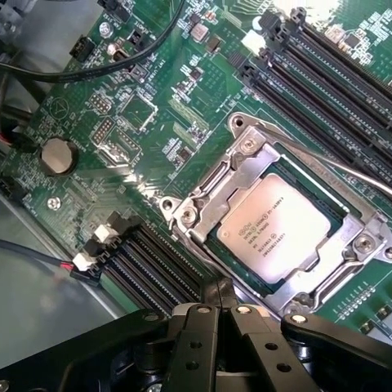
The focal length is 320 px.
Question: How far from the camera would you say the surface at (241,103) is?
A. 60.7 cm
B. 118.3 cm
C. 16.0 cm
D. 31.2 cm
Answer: C.

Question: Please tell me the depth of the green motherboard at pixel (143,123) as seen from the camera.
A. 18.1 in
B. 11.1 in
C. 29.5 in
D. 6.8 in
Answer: D.

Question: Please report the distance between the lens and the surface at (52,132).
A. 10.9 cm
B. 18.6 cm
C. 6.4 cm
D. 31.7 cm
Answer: B.

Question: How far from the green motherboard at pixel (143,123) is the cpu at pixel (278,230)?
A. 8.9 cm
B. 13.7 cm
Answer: A.

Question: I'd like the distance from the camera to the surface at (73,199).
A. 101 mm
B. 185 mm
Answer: B.

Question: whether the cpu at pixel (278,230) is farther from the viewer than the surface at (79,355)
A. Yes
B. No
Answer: A.

